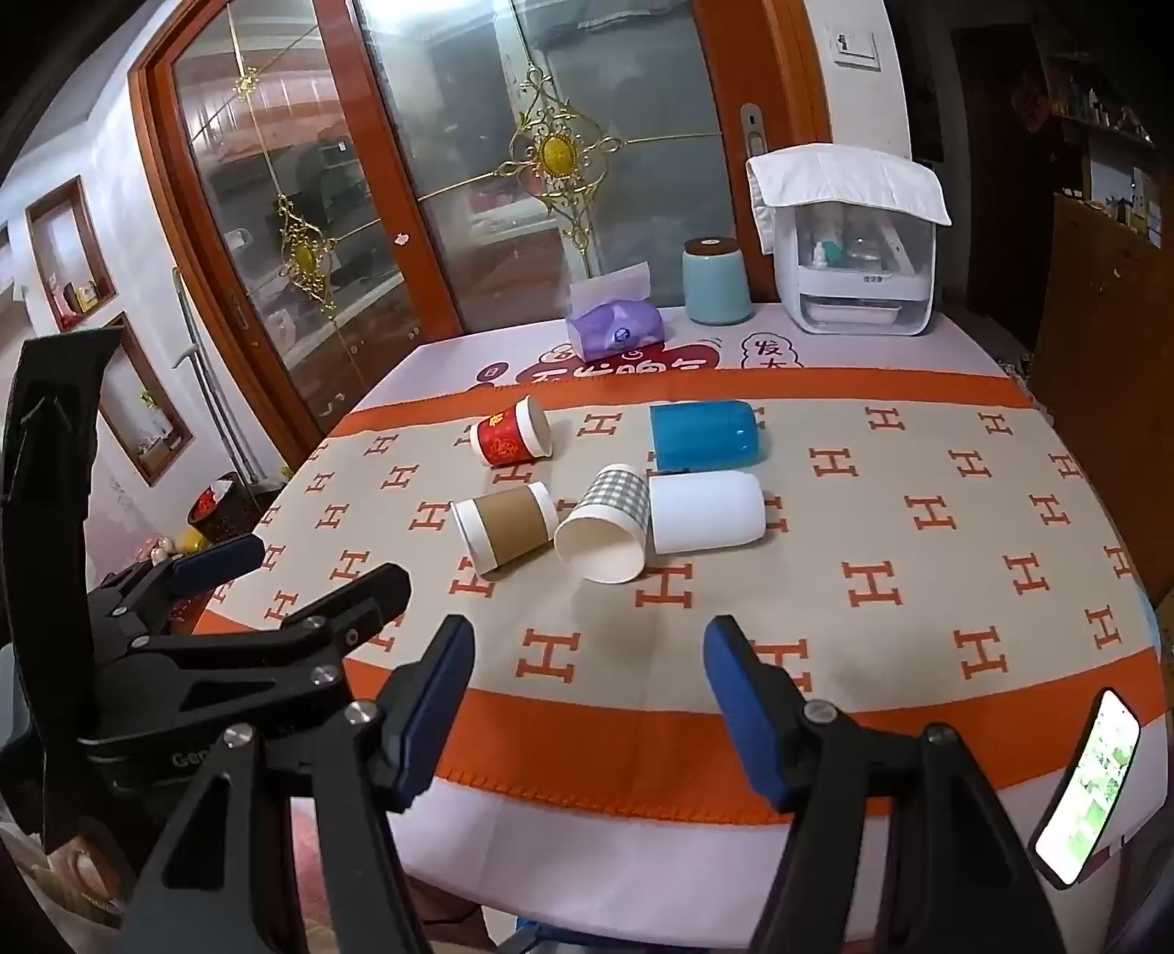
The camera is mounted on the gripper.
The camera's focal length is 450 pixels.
- Before I go further, how long is the white plastic cup @ [711, 508]?
Options: 17.3 cm | 9.0 cm | 63.1 cm | 33.0 cm
- 9.0 cm
- What would you say the width of the white plastic cup @ [711, 508] is?
Options: 9.1 cm | 13.5 cm | 6.2 cm
- 6.2 cm
- How much distance separates the camera from the purple tissue pack @ [617, 326]?
Options: 63.8 cm | 34.8 cm | 117.1 cm
- 63.8 cm
